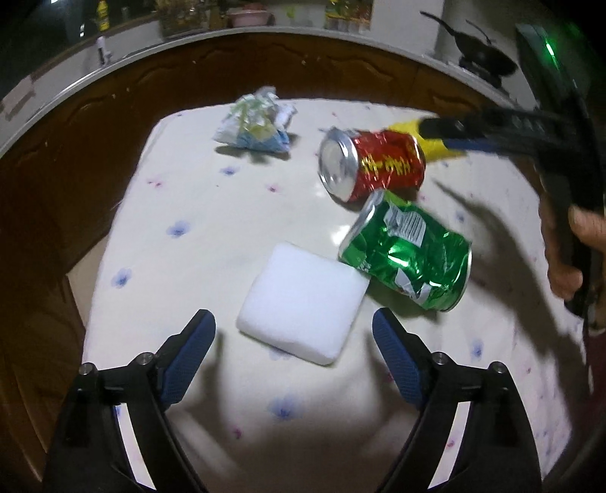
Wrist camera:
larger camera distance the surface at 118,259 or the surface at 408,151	the surface at 408,151
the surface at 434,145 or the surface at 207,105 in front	the surface at 434,145
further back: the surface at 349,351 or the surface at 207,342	the surface at 349,351
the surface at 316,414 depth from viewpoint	11 centimetres
